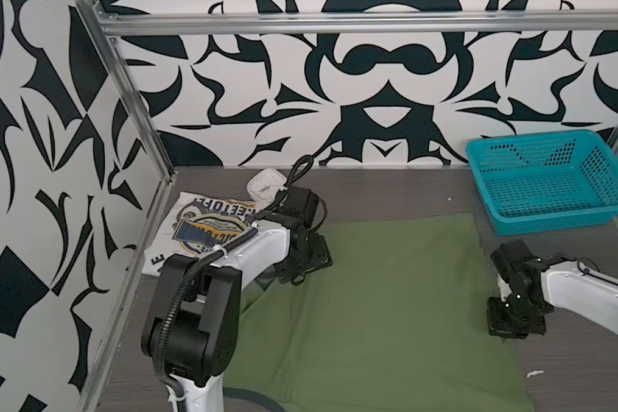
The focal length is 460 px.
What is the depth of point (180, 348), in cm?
52.6
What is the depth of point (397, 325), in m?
0.942
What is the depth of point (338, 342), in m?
0.919
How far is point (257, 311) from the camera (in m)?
0.951
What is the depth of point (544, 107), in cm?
114.6
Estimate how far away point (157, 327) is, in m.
0.524
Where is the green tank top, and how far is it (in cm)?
(402, 329), 94.5 cm
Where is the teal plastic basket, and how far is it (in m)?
(564, 179), 1.217 m
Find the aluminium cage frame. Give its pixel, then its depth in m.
(115, 26), 0.953 m
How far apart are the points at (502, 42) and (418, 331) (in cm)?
64.7
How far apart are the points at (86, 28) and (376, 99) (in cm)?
63.2
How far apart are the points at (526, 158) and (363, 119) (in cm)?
43.6
